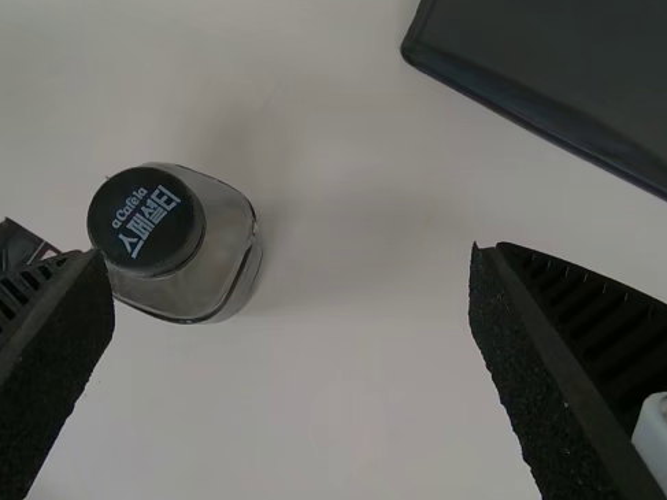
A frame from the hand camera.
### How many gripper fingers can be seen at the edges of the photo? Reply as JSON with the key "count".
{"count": 2}

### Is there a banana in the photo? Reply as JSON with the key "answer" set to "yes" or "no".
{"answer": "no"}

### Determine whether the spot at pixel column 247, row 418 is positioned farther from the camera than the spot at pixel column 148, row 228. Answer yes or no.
Yes

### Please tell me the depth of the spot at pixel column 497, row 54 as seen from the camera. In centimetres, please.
33.1 centimetres

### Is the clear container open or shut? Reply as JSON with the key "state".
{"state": "shut"}

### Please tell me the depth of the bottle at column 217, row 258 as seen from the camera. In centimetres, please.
22.5 centimetres

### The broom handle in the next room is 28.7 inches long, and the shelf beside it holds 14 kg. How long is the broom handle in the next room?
The broom handle is 28.7 inches long.

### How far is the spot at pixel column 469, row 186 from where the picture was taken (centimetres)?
37.1 centimetres

